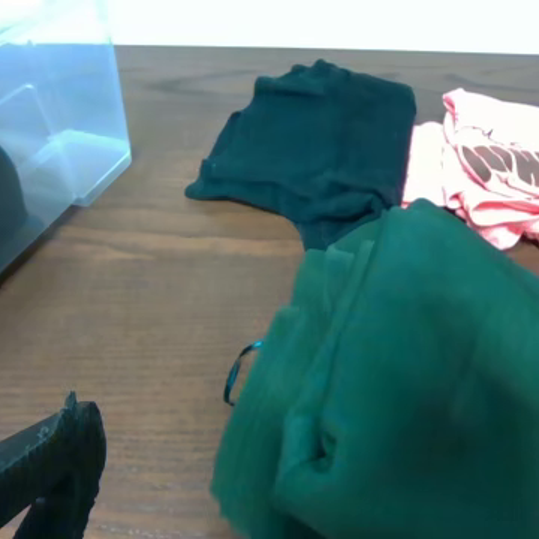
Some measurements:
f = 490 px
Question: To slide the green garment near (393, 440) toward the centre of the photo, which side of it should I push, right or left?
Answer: right

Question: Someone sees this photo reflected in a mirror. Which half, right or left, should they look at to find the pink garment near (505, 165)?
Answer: left

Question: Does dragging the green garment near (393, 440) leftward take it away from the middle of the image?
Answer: no

